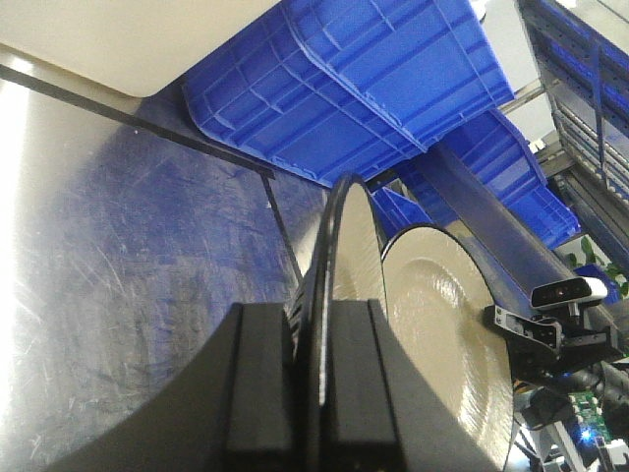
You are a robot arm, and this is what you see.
Q1. Estimate the distance that separates pixel (426, 273) and pixel (406, 307). Use centimeters. Roughly is fine.
A1. 5 centimetres

Q2. What is the true 3D distance from pixel (407, 430) to pixel (79, 125), in centimeters? Roughly is fine.
A2. 42 centimetres

Q3. If I'm looking through this camera, how far away is pixel (27, 362), in centimeters? Roughly is fine.
A3. 29 centimetres

Q4. I'm wondering how far pixel (27, 362) is from pixel (448, 250). Use centimeters. Roughly is fine.
A4. 32 centimetres

